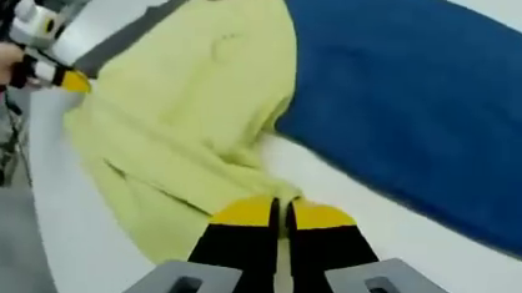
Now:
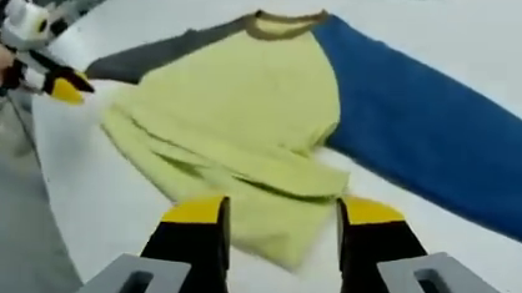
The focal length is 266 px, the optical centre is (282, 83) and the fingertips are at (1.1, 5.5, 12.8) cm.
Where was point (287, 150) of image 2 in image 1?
[212, 151]
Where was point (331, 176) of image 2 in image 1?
[261, 183]
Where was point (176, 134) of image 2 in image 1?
[121, 136]
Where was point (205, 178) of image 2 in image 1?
[139, 192]
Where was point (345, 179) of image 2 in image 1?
[292, 182]
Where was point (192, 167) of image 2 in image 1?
[131, 178]
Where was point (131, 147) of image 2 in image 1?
[90, 158]
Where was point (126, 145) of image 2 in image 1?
[86, 155]
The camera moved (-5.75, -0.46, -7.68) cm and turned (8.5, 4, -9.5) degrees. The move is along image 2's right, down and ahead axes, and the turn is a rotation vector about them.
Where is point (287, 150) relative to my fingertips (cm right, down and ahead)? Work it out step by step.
In image 1: (212, 151)
Lens distortion: small
Without the rotation = (212, 151) rotated by (-8.5, -4, 9.5) degrees = (173, 182)
Shift in x = 173 - 287 = -114 px
Pixels from centre = 173 - 282 = -109 px
Depth = (focal length · move right - pixels from centre · move ahead) / shift = (266 · (-5.75) - (-109) · (-7.68)) / (-114) = (-1529.5 - 837.12) / (-114) = -2366.62 / (-114) = 20.8 cm
Right of the camera ≈ 0.4 cm
Down from the camera ≈ 5.4 cm
Offset = (right, down, depth) - fingertips = (0.4, 5.4, 20.8) - (1.1, 5.5, 12.8) = (-0.7, -0.1, 8.0) cm
Between the fingers? no
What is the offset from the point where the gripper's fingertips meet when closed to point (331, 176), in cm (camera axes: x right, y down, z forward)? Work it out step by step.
In image 1: (261, 183)
Lens distortion: small
Without the rotation = (261, 183) rotated by (-8.5, -4, 9.5) degrees = (219, 225)
Shift in x = 219 - 331 = -112 px
Pixels from centre = 219 - 282 = -63 px
Depth = (focal length · move right - pixels from centre · move ahead) / shift = (266 · (-5.75) - (-63) · (-7.68)) / (-112) = (-1529.5 - 483.84) / (-112) = -2013.34 / (-112) = 18.0 cm
Right of the camera ≈ 3.5 cm
Down from the camera ≈ 6.6 cm
Offset = (right, down, depth) - fingertips = (3.5, 6.6, 18.0) - (1.1, 5.5, 12.8) = (2.4, 1.1, 5.2) cm
Between the fingers? no
